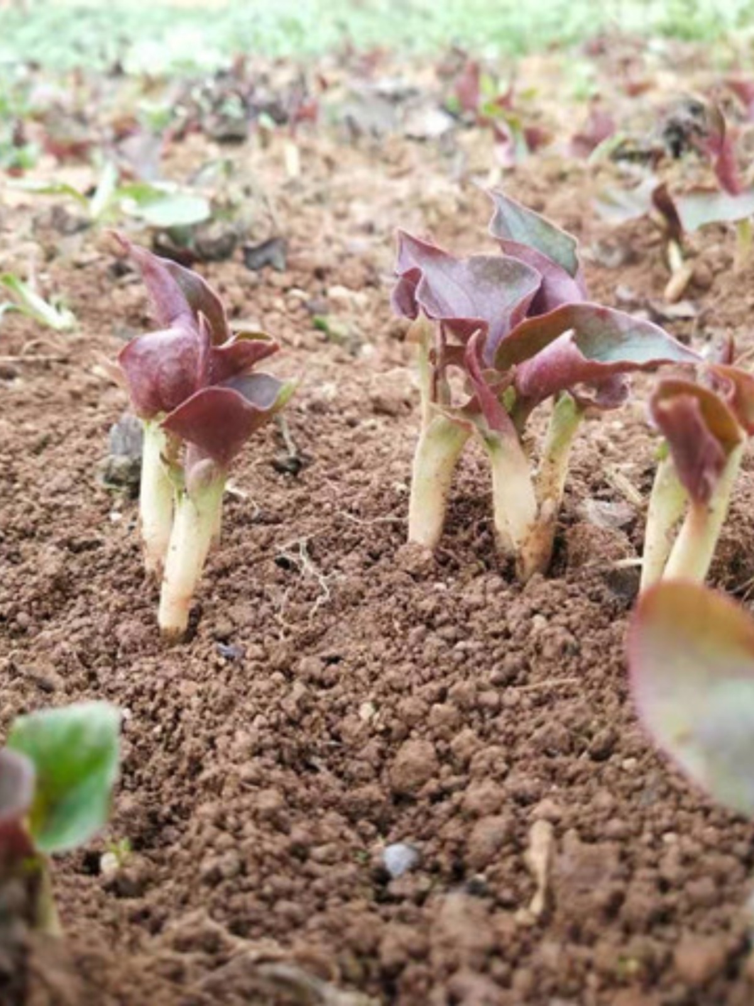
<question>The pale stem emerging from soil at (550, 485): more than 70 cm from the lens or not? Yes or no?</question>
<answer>no</answer>
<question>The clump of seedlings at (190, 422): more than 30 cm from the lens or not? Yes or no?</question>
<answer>yes</answer>
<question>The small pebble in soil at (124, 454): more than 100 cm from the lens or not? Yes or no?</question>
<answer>no</answer>
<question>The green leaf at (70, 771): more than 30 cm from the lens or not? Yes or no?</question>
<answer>yes</answer>
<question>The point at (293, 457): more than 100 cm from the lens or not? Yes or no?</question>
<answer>no</answer>
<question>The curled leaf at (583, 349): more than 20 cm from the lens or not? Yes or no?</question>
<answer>yes</answer>
